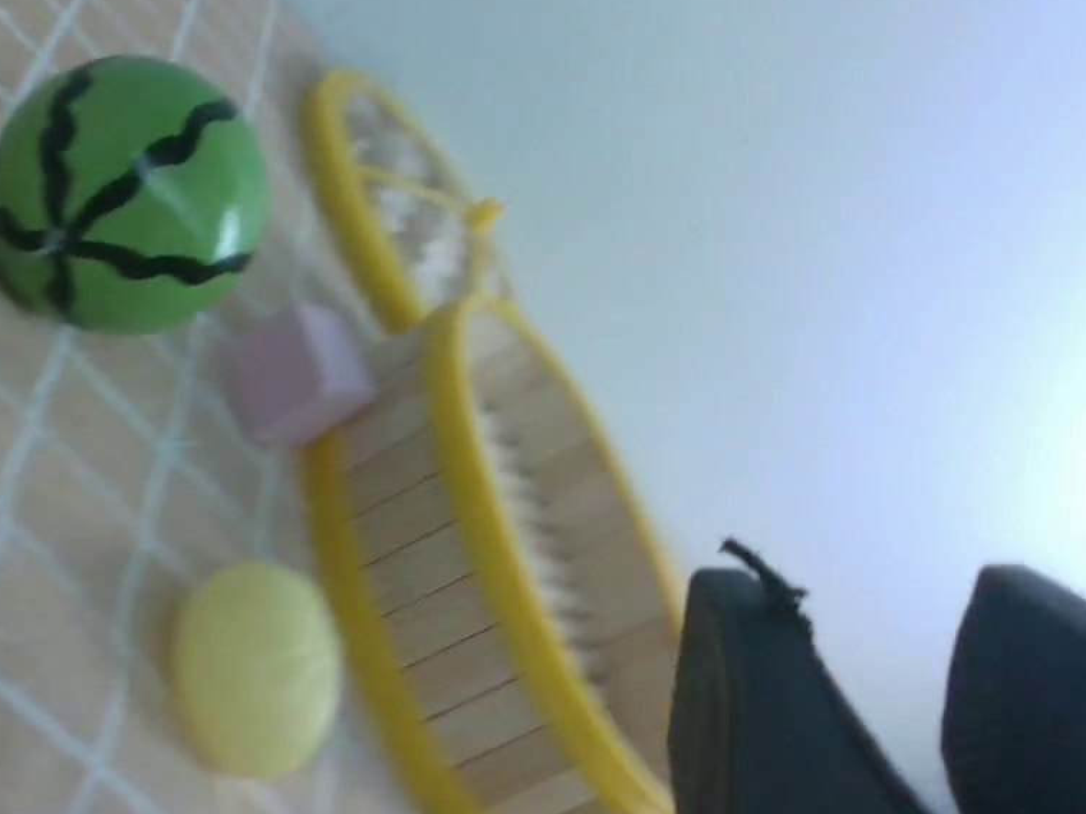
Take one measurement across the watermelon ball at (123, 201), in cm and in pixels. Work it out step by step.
True size ~ 7.3 cm
Endpoints: (76, 324), (176, 64)
Apparent size = sqrt((176 - 76)**2 + (324 - 64)**2) = 279 px
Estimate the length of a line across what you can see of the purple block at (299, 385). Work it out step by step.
True size ~ 4.3 cm
Endpoints: (263, 322), (325, 431)
Apparent size = sqrt((325 - 263)**2 + (431 - 322)**2) = 125 px
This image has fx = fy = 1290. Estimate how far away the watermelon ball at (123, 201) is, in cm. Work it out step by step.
Depth = focal length * true size / apparent size = 1290 * 7.3 / 279 = 33.8 cm
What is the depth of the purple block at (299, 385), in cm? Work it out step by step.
Depth = focal length * true size / apparent size = 1290 * 4.3 / 125 = 44.4 cm
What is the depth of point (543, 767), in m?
0.416
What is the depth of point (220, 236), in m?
0.330
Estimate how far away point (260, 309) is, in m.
0.475
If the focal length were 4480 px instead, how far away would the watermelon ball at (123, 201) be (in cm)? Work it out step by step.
Depth = focal length * true size / apparent size = 4480 * 7.3 / 279 = 117.2 cm
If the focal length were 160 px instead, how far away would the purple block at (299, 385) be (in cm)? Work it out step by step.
Depth = focal length * true size / apparent size = 160 * 4.3 / 125 = 5.5 cm
